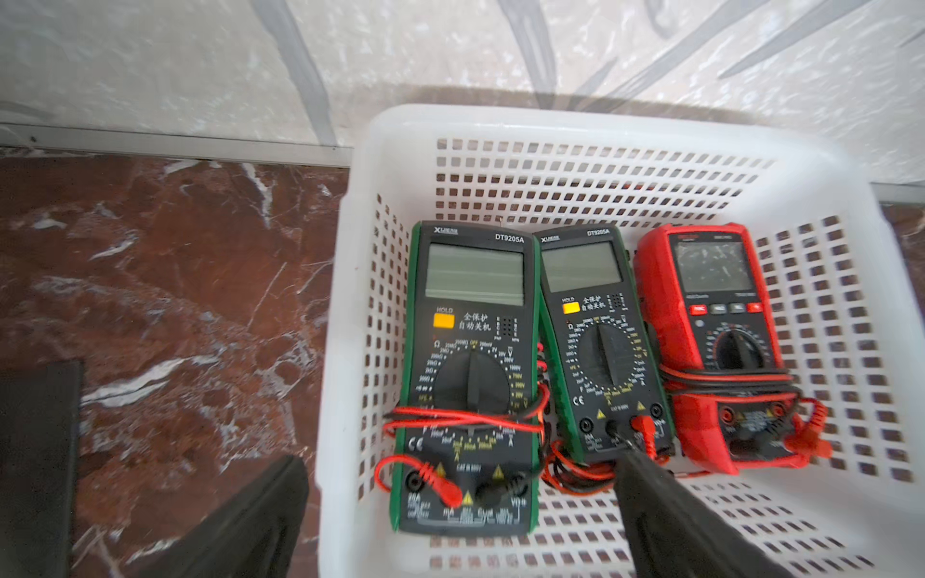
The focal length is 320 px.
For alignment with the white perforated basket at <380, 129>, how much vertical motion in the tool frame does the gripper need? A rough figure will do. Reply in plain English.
Jog 3 inches up.
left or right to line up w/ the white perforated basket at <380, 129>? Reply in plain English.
Left, I think.
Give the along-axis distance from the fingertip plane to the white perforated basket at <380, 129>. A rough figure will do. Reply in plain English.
I'd say 6 inches.
